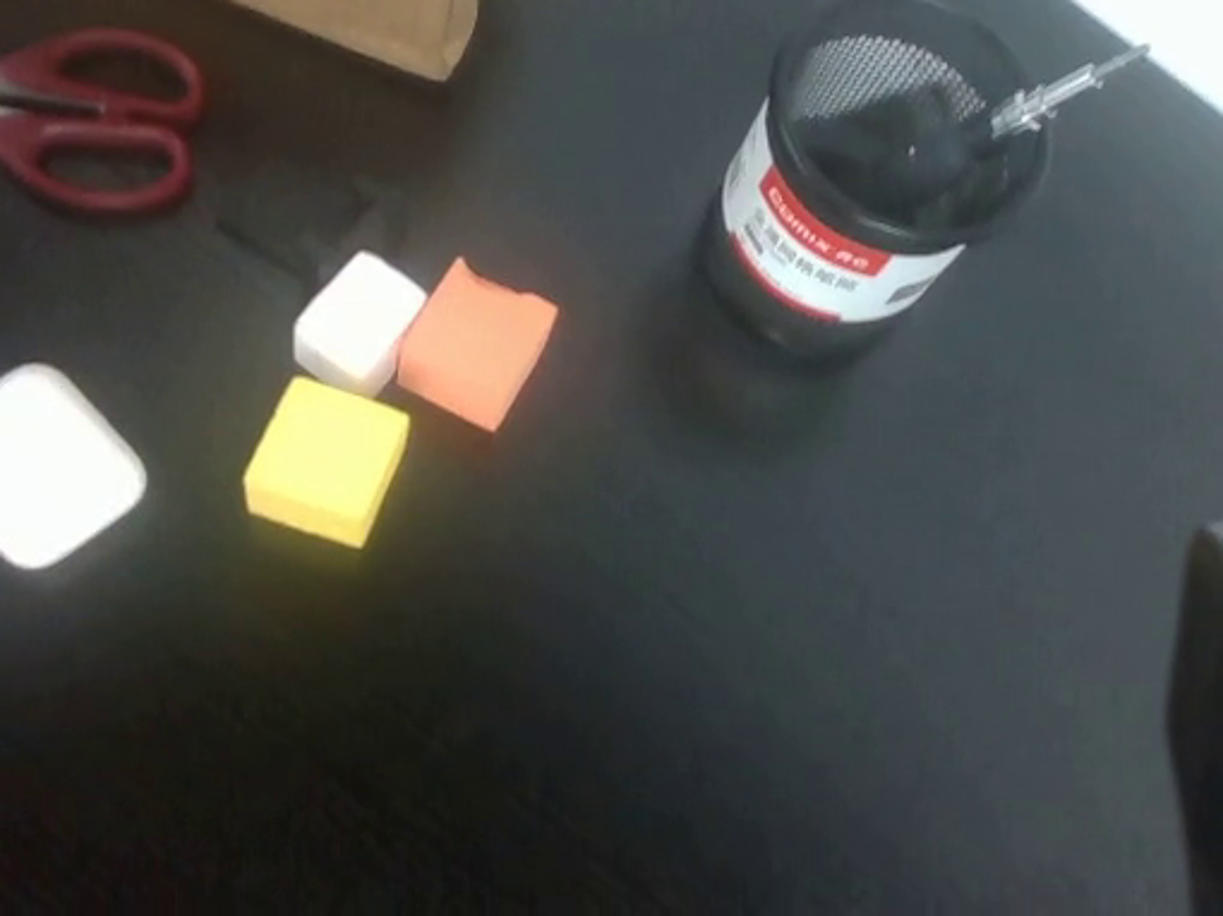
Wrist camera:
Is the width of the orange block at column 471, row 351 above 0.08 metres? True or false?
false
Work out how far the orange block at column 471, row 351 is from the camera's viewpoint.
about 43.9 centimetres
